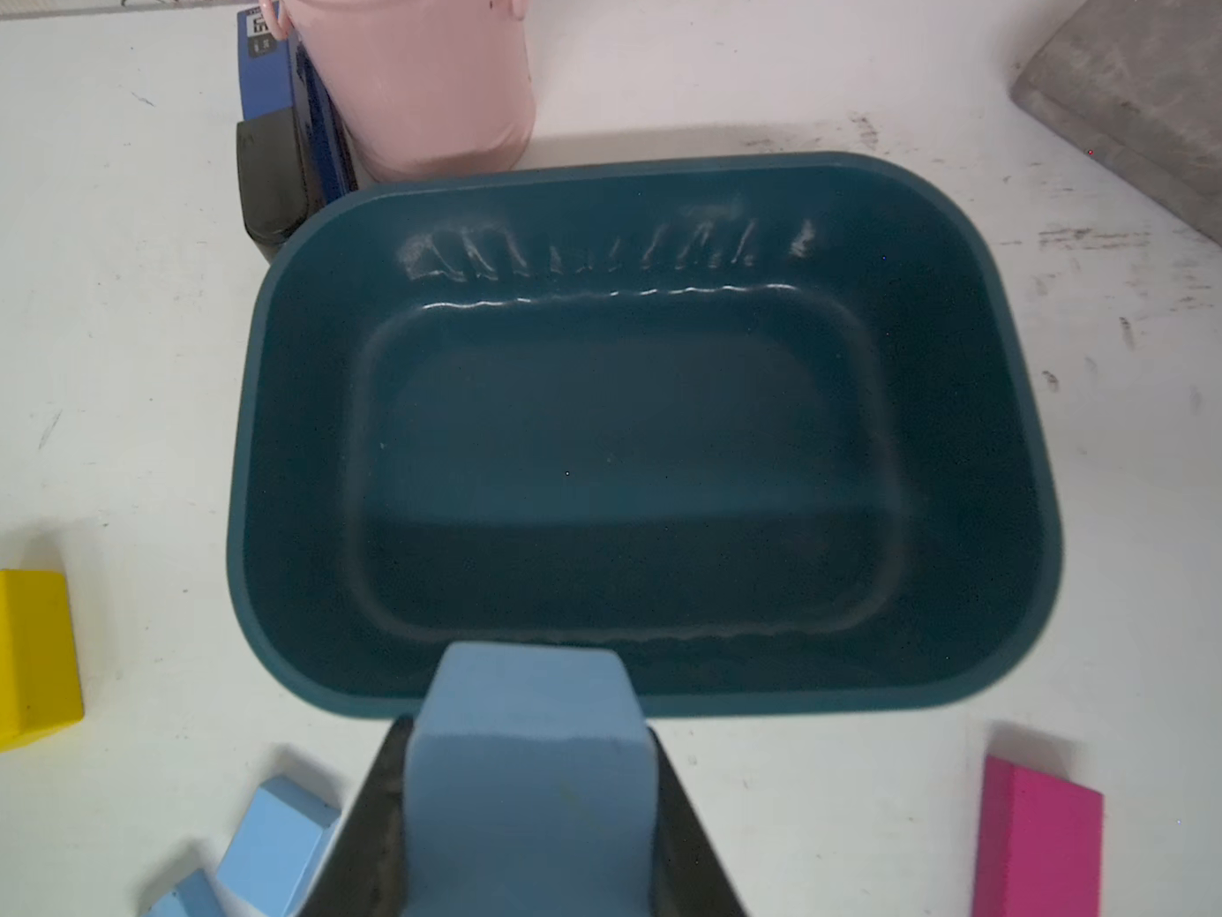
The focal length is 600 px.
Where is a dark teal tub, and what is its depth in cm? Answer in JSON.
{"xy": [693, 186], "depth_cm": 21.1}
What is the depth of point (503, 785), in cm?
7.3
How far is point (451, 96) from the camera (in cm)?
23.6
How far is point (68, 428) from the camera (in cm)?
26.6
